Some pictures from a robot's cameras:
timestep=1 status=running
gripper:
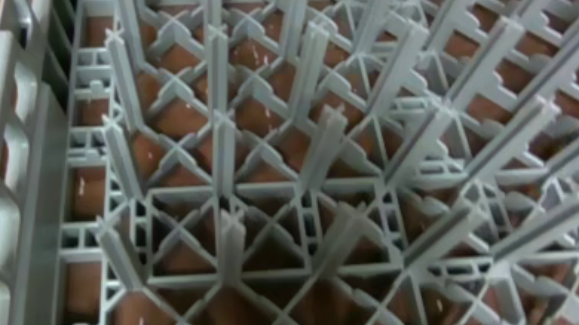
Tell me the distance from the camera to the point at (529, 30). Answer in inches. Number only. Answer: 15.6
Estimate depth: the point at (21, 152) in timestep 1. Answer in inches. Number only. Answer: 9.2
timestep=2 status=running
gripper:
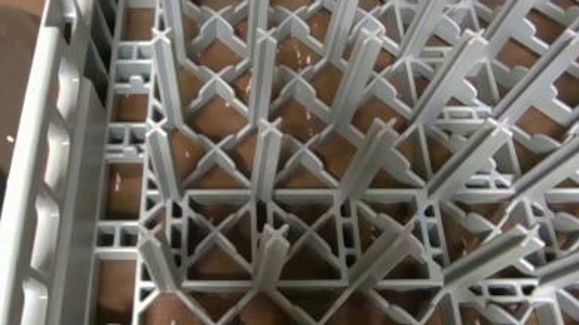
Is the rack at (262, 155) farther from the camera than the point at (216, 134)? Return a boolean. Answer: false
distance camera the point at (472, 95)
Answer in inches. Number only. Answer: 13.5
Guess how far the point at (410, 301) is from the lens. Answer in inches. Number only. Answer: 10.9
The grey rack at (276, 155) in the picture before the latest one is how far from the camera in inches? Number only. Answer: 11.9
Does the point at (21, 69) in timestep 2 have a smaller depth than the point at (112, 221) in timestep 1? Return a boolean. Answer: false
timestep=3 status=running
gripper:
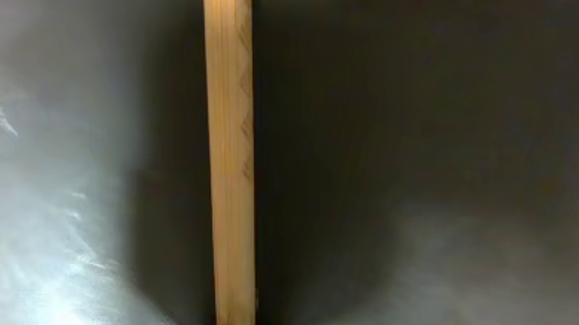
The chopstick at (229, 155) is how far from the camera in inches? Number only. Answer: 3.3
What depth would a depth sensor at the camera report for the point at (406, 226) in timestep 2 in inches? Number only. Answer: 11.4
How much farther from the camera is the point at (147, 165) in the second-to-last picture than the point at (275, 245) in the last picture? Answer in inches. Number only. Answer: 7.9
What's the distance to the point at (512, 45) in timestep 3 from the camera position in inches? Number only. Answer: 3.4
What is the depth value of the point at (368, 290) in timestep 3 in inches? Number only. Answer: 3.7
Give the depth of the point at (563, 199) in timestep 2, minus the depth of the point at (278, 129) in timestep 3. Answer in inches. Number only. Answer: 9.1
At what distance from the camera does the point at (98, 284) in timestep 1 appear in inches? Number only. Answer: 10.5
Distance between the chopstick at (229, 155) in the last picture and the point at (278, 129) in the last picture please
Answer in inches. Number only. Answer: 0.4
